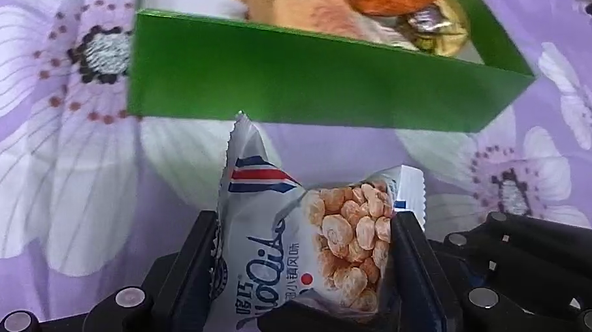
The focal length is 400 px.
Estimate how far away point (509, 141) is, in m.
0.323
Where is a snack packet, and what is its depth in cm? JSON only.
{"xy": [317, 246], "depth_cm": 9.5}
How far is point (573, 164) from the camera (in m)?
0.356
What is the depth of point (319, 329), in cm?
9.1
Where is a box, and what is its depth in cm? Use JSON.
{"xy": [201, 60], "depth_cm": 17.5}
